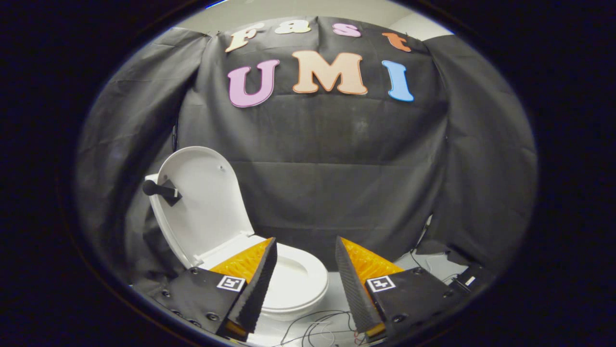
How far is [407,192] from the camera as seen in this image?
0.716 m

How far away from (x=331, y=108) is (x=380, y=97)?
0.253 m

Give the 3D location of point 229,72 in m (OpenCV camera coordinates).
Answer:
(-0.463, -0.696, 0.592)

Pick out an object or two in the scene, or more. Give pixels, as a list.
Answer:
- seat (296, 282)
- dark handle (161, 191)
- small dark box (464, 279)

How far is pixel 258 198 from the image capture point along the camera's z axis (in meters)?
0.791

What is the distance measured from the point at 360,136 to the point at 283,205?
538mm

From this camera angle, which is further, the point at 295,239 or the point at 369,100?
the point at 295,239

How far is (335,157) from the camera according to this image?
2.339ft

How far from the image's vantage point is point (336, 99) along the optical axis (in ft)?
2.025

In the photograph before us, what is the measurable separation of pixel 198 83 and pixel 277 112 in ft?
2.156

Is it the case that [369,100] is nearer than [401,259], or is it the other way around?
[369,100]

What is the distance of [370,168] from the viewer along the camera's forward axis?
0.718 metres

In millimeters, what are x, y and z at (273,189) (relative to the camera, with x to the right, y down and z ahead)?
(-191, 53, 773)

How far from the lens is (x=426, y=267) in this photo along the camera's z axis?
63.1 cm

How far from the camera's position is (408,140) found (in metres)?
0.656

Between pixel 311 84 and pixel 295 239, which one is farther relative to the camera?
pixel 295 239

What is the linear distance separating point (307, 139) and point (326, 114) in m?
0.153

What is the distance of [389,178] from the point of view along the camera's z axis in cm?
72.2
